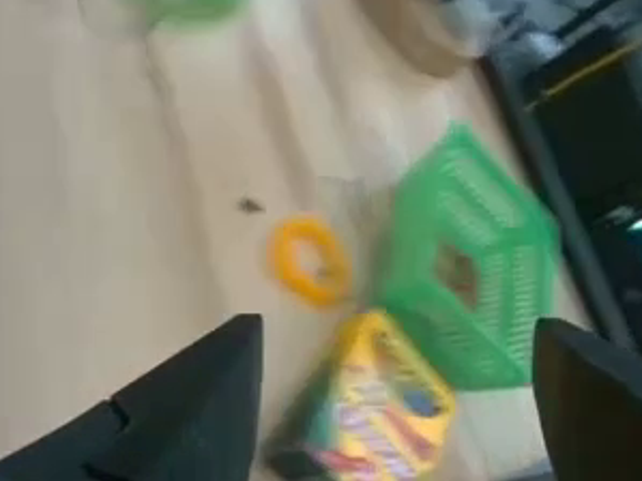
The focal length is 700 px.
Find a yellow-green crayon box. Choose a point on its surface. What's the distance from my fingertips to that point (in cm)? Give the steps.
Where the fingertips would meet: pixel (416, 342), depth ≈ 10.9 cm
Yellow-green crayon box: pixel (355, 447), depth ≈ 30.6 cm
Forward = object depth − fingertip depth = 30.6 − 10.9 = 19.7 cm
Right of the fingertips ≈ -0.8 cm
Down from the fingertips ≈ 8.0 cm
Straight-line distance = √(forward² + right² + down²) = √(19.7² + (-0.8)² + 8.0²) = 21.3 cm
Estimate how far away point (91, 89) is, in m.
0.329
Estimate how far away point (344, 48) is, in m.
0.518
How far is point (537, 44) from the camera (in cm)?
320.4
